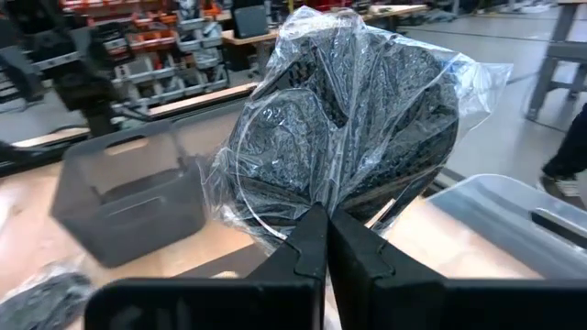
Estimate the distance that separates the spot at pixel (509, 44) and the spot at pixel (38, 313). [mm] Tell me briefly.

Around 4603 millimetres, point to point.

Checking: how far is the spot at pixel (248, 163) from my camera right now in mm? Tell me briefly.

The depth is 115 millimetres.

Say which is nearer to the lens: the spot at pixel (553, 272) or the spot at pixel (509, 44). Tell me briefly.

Pretty sure it's the spot at pixel (553, 272).

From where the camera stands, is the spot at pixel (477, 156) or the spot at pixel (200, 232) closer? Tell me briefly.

The spot at pixel (200, 232) is nearer.

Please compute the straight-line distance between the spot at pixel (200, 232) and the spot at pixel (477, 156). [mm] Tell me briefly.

Straight line: 1963 millimetres.

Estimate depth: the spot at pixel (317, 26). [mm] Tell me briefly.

It's roughly 123 millimetres from the lens.

